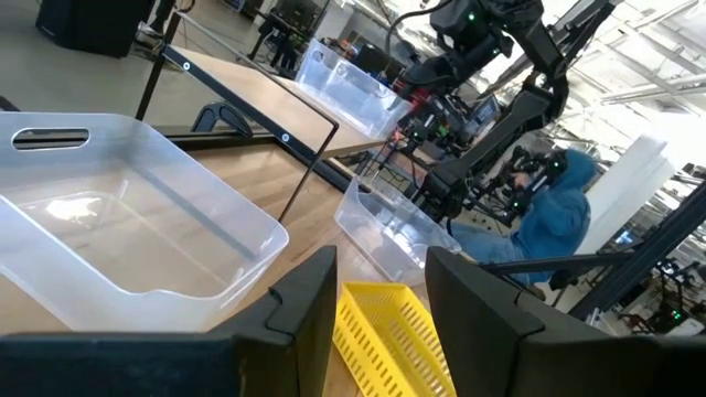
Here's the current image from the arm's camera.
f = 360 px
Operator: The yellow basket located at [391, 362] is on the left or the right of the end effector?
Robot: Right
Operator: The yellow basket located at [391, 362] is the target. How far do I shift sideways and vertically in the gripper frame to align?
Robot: 0.7 in right / 6.8 in down
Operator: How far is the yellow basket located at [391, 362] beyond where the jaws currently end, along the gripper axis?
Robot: 5.4 in
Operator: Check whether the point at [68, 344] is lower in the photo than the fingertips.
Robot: Yes
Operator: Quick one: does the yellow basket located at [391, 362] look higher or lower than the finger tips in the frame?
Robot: Lower
